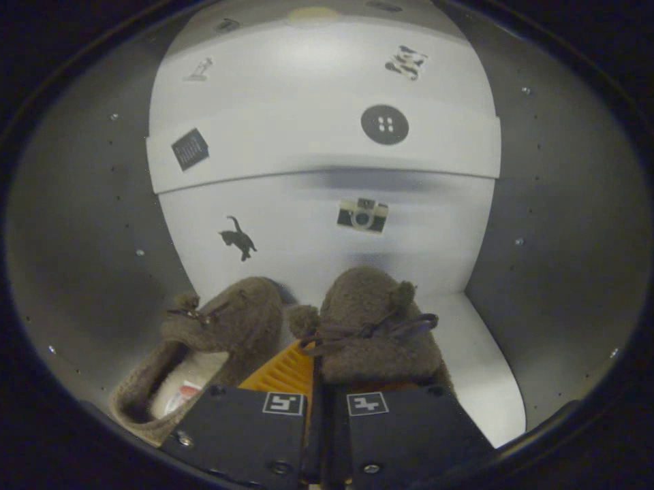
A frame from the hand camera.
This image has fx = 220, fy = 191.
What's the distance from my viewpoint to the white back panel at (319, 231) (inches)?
8.2in
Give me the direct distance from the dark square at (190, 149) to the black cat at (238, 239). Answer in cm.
12.2cm
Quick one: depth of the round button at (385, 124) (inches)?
6.2in
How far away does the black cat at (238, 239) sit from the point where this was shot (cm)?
21.3cm
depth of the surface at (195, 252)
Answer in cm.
22.3cm
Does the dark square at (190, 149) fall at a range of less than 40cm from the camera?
Yes
